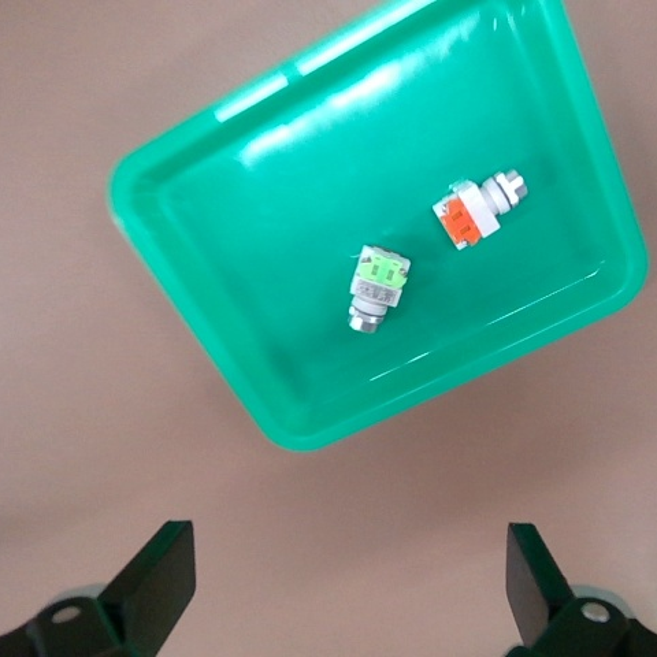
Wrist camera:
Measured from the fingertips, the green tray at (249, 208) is 12 in away.
